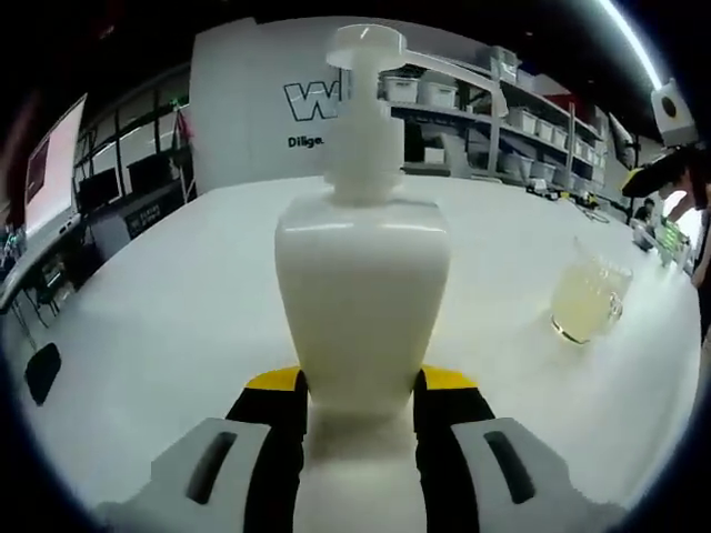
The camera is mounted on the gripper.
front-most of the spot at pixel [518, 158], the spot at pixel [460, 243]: The spot at pixel [460, 243]
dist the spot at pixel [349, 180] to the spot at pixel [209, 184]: 283.4 centimetres
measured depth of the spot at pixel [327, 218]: 7.0 centimetres
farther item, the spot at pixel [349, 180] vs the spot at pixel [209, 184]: The spot at pixel [209, 184]
